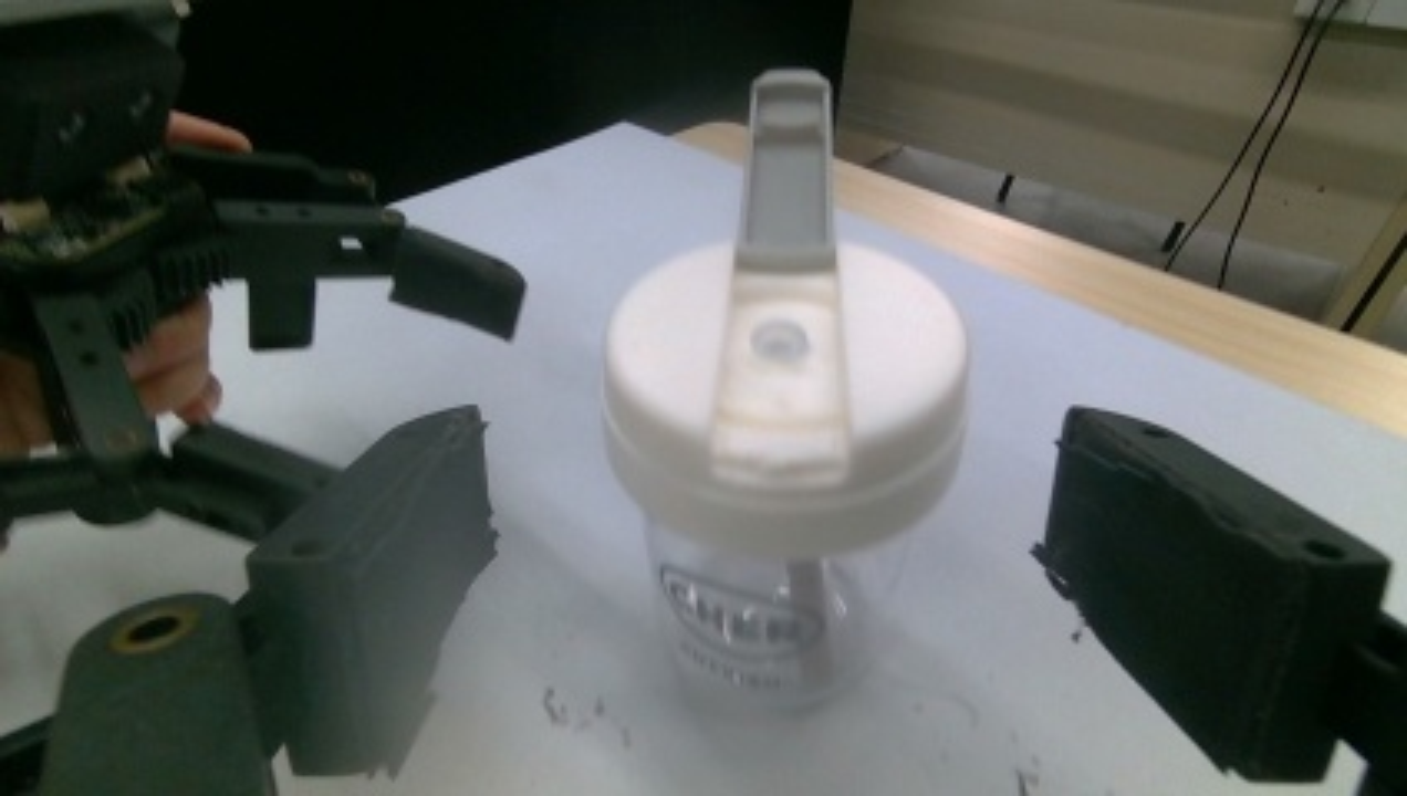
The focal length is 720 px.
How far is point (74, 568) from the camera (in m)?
0.25
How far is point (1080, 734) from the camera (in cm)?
19.8
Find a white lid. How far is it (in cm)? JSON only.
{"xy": [788, 339], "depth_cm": 14.9}
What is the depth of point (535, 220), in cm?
44.6
